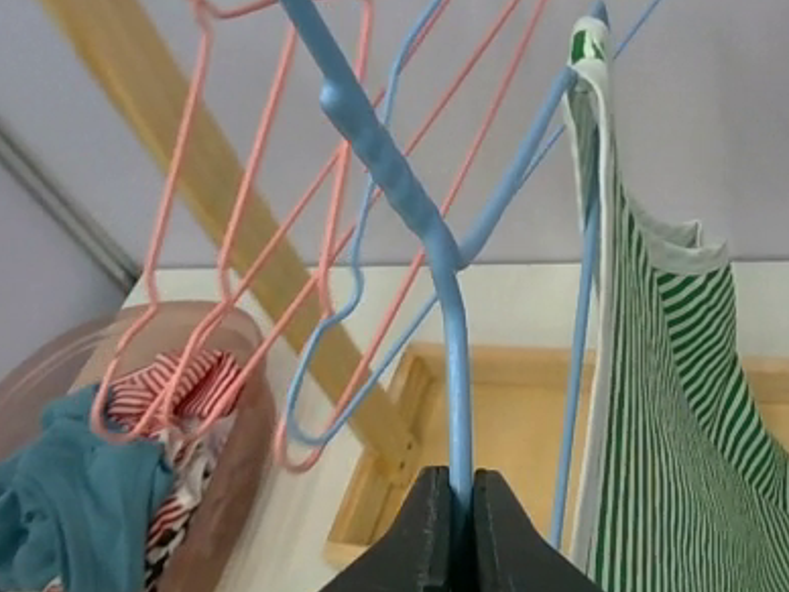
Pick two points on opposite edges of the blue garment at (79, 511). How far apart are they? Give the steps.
Actual span: about 19.3 cm
Endpoints: (4, 589), (150, 439)
Span in pixels = sqrt((150 - 4)^2 + (589 - 439)^2) = 209 px
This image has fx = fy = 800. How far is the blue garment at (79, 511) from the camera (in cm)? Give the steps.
Distance from the camera = focal length * actual span / span in pixels = 800 * 19.3 / 209 = 73.9 cm
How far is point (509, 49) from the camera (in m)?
0.680
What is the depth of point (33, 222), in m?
1.015
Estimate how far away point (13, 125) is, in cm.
94.0
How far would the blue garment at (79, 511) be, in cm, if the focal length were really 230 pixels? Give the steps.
Distance from the camera = focal length * actual span / span in pixels = 230 * 19.3 / 209 = 21.2 cm
